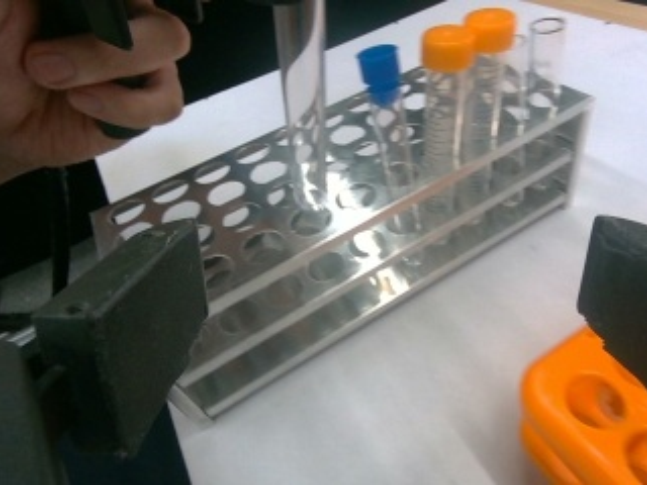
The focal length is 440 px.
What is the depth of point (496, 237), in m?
0.249
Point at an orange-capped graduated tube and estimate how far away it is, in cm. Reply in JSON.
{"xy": [445, 39], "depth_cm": 16.8}
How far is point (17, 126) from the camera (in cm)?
18.7
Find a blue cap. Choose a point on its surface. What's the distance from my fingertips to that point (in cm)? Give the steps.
Where the fingertips would meet: at (395, 275), depth ≈ 11.2 cm
Blue cap: at (379, 57), depth ≈ 16.6 cm
Forward = object depth − fingertip depth = 16.6 − 11.2 = 5.4 cm
Right of the fingertips ≈ -0.2 cm
Down from the fingertips ≈ -7.9 cm
Distance = √(forward² + right² + down²) = √(5.4² + (-0.2)² + (-7.9)²) = 9.6 cm
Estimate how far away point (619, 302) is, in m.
0.086
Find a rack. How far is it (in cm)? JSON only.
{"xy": [278, 302], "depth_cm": 20.3}
